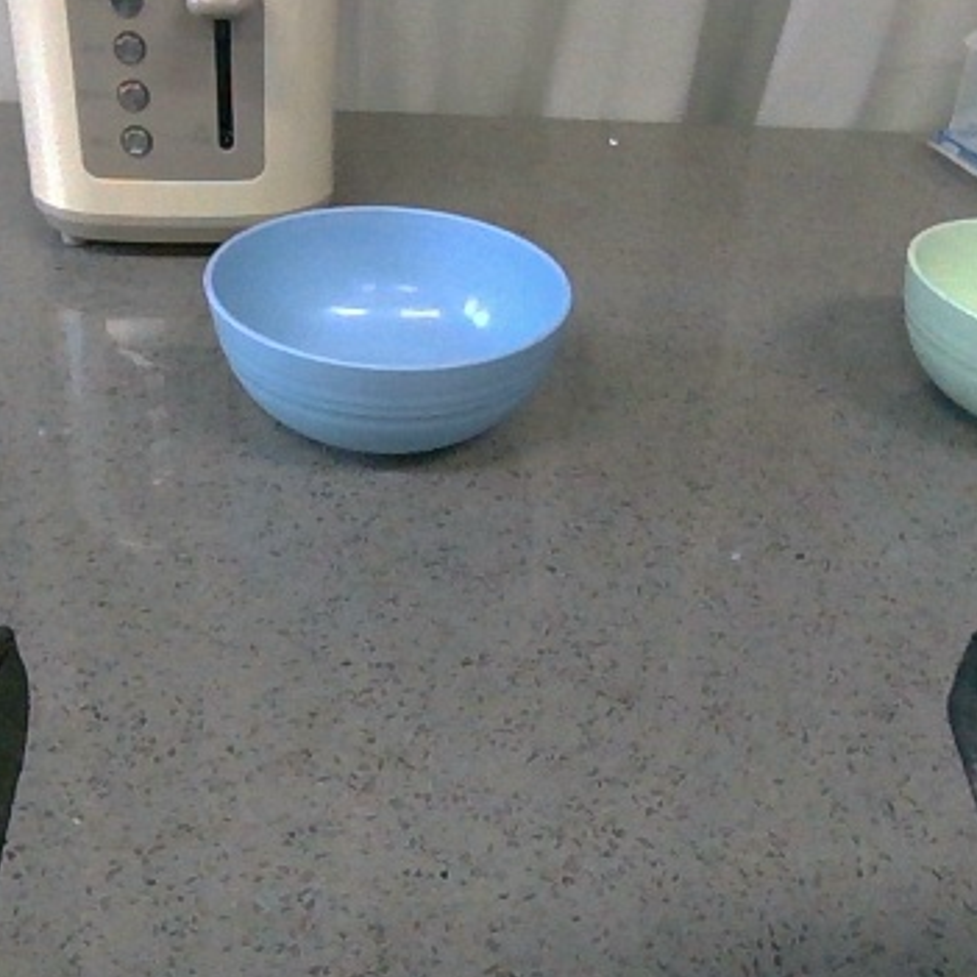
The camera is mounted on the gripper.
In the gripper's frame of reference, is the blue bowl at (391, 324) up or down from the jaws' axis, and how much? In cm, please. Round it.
13 down

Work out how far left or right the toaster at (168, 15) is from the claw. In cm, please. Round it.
10 left

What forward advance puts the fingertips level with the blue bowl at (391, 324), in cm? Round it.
36

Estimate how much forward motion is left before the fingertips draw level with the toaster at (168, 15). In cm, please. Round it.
43

